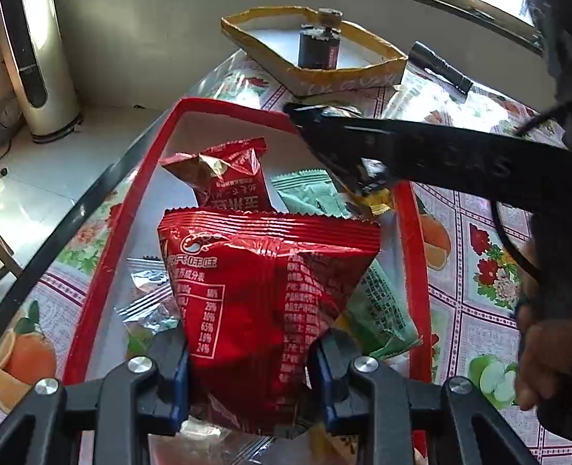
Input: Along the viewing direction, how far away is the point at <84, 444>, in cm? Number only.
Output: 12.4
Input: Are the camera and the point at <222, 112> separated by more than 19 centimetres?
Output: Yes.
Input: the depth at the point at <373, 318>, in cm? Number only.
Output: 17.0
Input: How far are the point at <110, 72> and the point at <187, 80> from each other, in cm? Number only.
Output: 52.9
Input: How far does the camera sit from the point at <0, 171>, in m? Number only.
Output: 1.279
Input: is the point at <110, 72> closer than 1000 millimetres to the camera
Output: No.
